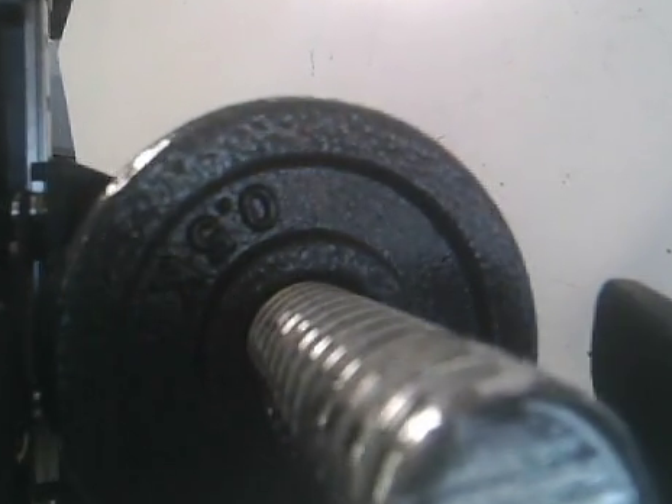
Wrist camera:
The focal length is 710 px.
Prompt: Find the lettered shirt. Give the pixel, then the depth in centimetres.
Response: I'd need a view that shows the lettered shirt, and this one doesn't.

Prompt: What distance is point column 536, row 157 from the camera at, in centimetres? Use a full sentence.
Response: The camera sees point column 536, row 157 at a depth of 22.5 centimetres.

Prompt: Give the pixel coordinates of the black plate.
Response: column 262, row 184

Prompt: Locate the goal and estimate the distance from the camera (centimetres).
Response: The camera can't see the goal from here.

